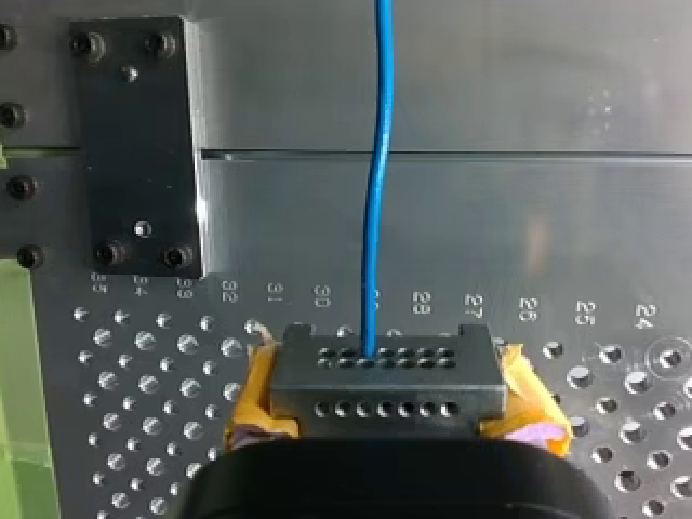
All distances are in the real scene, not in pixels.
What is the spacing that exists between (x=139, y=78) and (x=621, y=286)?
0.195 meters

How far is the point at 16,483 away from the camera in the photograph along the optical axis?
32.2 cm

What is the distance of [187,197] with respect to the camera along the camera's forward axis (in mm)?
261

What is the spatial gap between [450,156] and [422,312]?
6.0 cm

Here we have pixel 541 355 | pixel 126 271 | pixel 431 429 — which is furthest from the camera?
pixel 126 271

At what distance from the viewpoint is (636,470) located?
23.9cm

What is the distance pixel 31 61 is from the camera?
0.888ft

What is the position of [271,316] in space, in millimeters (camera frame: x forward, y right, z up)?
(267, -30, -23)

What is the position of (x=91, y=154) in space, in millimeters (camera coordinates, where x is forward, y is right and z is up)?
(269, -102, 42)

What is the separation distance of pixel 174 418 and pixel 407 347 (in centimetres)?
19.4

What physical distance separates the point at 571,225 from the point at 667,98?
5.1cm

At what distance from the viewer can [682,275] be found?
0.726ft

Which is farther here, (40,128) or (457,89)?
(40,128)

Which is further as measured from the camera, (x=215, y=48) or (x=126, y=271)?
(x=126, y=271)

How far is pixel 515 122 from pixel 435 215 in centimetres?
4.3

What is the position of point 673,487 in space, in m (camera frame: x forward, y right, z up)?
(0.238, 0.123, -0.086)

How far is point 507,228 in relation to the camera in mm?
234

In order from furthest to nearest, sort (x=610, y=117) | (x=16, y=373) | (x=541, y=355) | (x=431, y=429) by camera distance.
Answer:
(x=16, y=373) > (x=541, y=355) > (x=610, y=117) > (x=431, y=429)

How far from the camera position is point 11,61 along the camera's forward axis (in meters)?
0.273

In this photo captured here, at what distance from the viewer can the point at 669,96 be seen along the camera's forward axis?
0.692 ft

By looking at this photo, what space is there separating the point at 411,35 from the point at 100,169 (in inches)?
5.32

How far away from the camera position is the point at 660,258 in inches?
8.74

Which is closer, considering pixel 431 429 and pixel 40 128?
pixel 431 429
